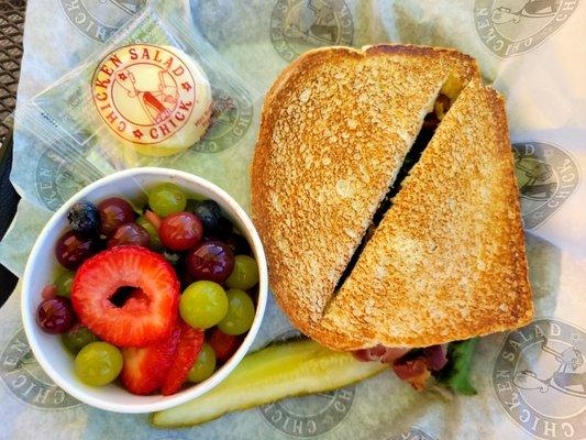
What length does the pickle spear have? Round it. Say it as you would aloud. -> Four inches
How broad is the round buttercream cookie? Round it. Say it as you would aloud. -> Two inches
will need to grip the pickle spear, how wide is it
Round it. Say it as you would aloud. -> One inch
